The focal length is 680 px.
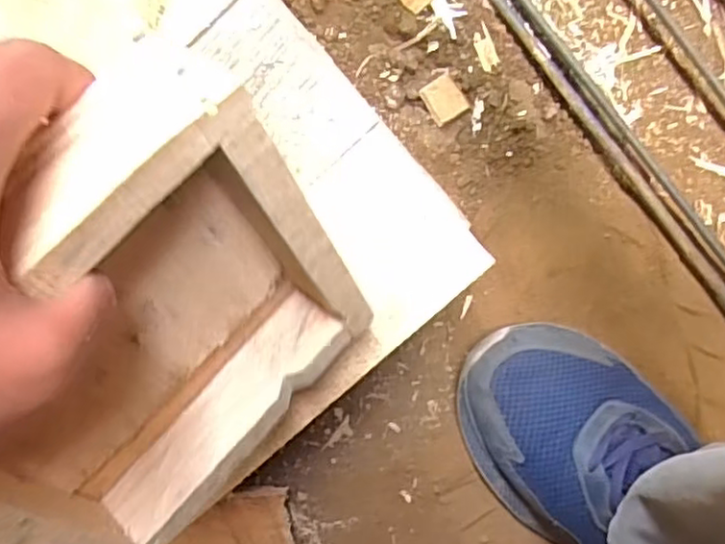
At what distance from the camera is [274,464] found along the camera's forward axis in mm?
449

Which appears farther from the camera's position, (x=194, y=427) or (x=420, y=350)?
(x=420, y=350)

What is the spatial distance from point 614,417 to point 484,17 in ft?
0.89

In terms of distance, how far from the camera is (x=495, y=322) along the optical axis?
16.67 inches

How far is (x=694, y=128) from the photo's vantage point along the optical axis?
46.5 centimetres

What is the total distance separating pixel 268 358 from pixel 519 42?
0.28 metres

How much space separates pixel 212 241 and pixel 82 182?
0.231 feet

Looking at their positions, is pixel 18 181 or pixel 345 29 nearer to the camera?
pixel 18 181

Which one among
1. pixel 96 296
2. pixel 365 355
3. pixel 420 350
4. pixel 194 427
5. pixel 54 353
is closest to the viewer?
pixel 54 353

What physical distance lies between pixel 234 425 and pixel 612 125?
318 millimetres

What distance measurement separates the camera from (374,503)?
0.43m

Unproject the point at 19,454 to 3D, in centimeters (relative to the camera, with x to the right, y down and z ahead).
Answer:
(-12.1, 6.5, 24.9)

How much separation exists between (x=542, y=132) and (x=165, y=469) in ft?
1.03

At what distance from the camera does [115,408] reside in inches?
10.58

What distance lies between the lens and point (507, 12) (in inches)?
17.70

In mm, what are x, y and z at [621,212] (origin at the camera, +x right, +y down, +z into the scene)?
(176, -40, 448)

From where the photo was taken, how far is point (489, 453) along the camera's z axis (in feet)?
1.29

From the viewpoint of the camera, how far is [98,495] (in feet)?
0.96

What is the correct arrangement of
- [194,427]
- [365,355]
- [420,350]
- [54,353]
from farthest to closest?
[420,350] > [365,355] > [194,427] > [54,353]

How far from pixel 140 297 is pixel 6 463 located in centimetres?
7.3

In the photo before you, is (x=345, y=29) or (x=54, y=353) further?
(x=345, y=29)

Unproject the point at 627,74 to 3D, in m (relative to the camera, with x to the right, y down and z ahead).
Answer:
(0.188, -0.140, 0.468)

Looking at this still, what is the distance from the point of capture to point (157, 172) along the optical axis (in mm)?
193
